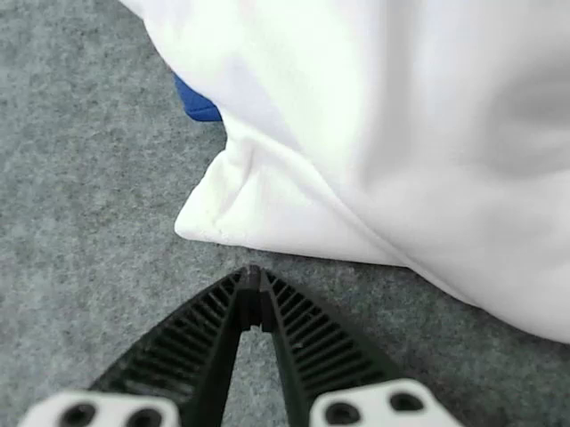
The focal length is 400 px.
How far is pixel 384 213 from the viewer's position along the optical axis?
101 millimetres

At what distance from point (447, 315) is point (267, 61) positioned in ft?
0.305

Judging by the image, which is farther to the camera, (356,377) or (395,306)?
(395,306)

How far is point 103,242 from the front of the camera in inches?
5.73

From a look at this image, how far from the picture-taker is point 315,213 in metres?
0.118

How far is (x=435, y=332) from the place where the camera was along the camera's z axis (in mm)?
127

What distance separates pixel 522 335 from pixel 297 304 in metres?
0.074

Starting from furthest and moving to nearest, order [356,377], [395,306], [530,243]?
[395,306]
[530,243]
[356,377]

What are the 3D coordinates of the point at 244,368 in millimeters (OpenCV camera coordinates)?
(-10, 53, 134)

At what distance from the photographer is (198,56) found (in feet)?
0.361

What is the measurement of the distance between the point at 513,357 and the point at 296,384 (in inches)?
3.23

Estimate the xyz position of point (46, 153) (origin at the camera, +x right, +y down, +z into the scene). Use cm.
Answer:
(-8.5, -2.1, 15.2)

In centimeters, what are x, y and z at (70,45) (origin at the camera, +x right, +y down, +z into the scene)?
(-7.7, -6.2, 15.4)

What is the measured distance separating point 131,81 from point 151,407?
11.8 cm

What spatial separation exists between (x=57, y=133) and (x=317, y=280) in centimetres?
11.0

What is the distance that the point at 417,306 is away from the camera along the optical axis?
0.128 m

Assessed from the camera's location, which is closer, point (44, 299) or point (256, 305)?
point (256, 305)

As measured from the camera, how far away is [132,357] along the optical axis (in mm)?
86

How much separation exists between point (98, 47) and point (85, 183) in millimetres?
51

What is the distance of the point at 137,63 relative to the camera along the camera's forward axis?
149mm

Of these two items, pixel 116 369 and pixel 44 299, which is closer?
pixel 116 369

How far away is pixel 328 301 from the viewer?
0.432ft

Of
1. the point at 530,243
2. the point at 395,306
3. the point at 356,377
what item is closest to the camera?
the point at 356,377
